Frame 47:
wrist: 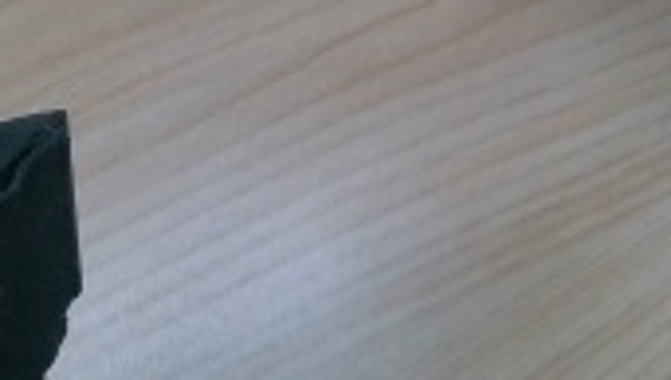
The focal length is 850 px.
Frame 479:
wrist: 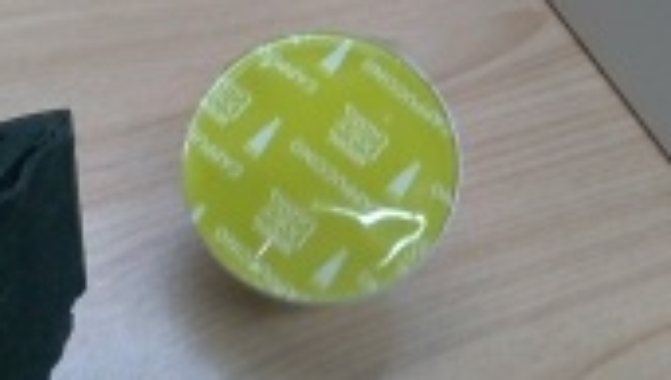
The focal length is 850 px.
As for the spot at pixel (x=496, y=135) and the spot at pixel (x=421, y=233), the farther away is the spot at pixel (x=496, y=135).
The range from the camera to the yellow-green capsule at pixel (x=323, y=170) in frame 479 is 159mm.
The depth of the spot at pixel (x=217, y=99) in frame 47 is 216mm.
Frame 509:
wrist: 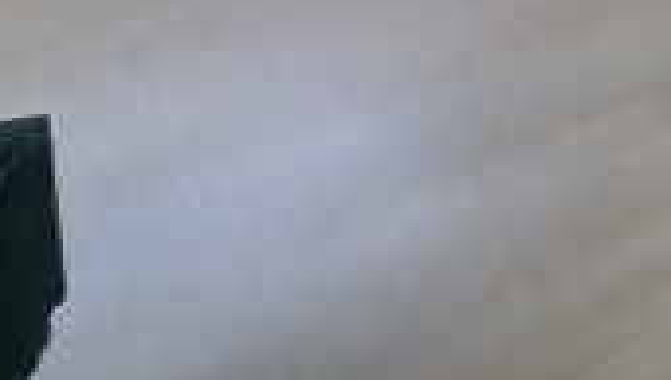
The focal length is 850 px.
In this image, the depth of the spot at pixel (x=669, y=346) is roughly 145mm.
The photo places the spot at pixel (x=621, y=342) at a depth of 145mm.
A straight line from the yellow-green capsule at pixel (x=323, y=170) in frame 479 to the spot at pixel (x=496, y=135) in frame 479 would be 76mm long.
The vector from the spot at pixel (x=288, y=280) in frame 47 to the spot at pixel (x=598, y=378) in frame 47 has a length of 68mm.
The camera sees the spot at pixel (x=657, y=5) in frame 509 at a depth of 180mm.
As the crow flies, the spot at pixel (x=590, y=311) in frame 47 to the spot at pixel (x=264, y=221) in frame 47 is 75mm.
